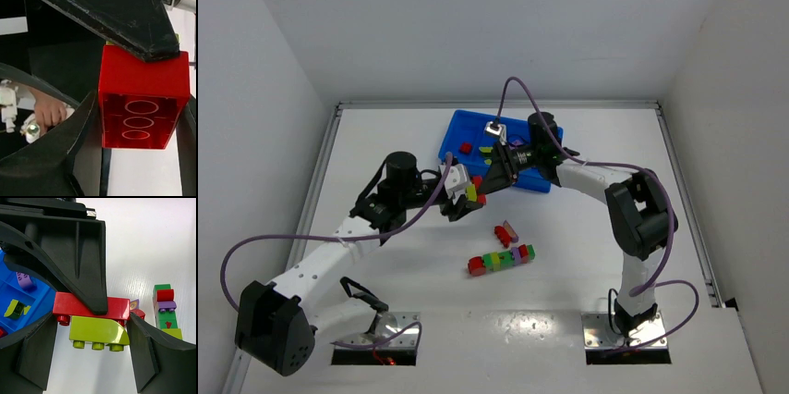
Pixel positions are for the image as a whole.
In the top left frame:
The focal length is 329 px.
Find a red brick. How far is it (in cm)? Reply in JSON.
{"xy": [142, 97], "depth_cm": 11.1}
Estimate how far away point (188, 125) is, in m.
0.110
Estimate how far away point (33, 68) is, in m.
0.183
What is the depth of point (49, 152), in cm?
8.0
